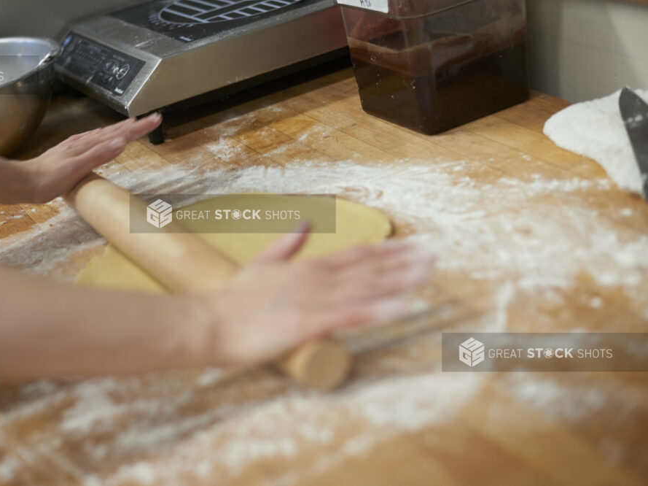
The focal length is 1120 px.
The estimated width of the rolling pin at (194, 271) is 5.1 centimeters.
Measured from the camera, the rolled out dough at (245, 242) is 113.6 centimeters away.
